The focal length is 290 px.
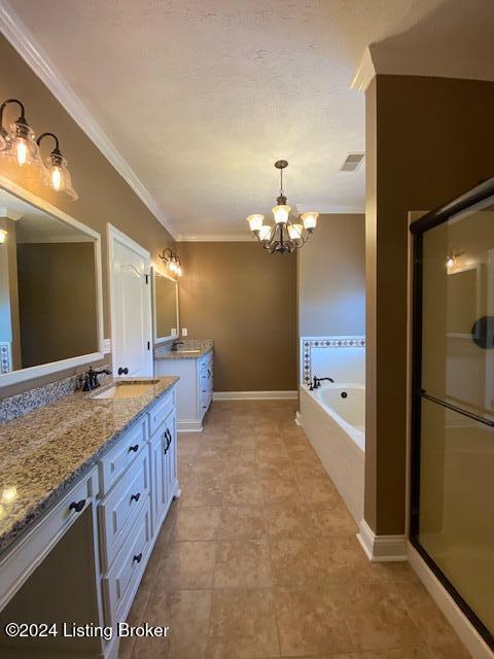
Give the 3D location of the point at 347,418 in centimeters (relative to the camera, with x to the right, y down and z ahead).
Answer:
(113, 100, 324)

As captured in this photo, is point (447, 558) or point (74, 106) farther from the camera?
point (74, 106)

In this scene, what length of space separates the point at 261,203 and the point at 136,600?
355 cm

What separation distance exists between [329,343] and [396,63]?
8.77ft

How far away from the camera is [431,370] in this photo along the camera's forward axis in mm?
1541

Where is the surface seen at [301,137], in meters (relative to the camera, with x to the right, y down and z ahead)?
(0.40, -1.44, 2.16)

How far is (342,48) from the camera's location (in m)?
1.47

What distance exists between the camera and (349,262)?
363cm

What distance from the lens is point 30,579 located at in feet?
3.38

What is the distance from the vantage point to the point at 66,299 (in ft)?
5.63

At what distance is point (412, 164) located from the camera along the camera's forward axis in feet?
5.13

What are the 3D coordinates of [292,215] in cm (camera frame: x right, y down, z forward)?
(61, -151, 384)

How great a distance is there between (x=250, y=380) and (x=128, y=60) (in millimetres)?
4090

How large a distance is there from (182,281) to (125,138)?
2.71 meters

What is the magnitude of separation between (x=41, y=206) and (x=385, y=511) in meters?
2.45

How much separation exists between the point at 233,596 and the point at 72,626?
701mm

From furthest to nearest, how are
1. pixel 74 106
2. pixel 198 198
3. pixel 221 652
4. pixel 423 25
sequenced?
pixel 198 198 > pixel 74 106 > pixel 423 25 > pixel 221 652

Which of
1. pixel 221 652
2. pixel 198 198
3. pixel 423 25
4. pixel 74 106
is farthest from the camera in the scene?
pixel 198 198

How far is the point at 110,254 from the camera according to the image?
2.21m

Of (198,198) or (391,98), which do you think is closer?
(391,98)

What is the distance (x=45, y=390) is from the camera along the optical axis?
1517 millimetres

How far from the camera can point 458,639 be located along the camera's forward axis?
3.92 feet

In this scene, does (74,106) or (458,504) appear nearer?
(458,504)
